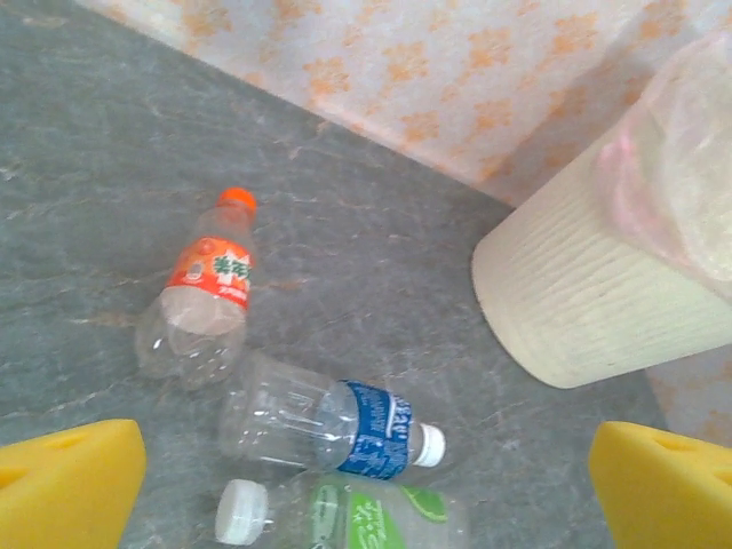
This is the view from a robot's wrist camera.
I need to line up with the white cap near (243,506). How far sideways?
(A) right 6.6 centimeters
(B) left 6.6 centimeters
B

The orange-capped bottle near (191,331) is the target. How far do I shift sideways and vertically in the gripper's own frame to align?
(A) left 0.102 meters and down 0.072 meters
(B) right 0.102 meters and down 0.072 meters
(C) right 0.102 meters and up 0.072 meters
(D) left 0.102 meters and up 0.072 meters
A

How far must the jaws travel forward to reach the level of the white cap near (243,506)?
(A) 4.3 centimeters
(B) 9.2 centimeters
B

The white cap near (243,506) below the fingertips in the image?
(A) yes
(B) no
A

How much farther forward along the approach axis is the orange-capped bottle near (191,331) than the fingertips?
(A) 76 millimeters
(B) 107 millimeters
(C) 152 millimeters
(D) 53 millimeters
C

